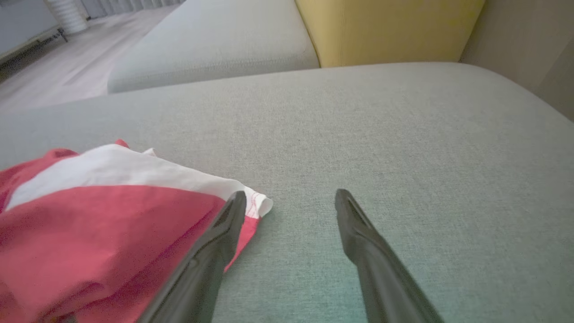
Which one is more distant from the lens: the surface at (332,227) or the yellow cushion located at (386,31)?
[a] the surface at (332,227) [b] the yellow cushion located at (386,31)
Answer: [b] the yellow cushion located at (386,31)
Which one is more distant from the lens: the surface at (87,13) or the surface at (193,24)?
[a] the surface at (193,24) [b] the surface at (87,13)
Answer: [b] the surface at (87,13)
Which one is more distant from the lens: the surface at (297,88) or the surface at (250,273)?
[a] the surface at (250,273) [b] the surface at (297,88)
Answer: [b] the surface at (297,88)
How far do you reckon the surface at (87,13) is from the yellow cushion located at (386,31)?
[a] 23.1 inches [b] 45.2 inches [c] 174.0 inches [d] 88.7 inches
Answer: [c] 174.0 inches
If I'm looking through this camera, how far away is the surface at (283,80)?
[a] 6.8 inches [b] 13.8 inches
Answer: [b] 13.8 inches
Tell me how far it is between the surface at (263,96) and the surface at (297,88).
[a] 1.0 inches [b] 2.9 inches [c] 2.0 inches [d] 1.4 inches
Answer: [c] 2.0 inches
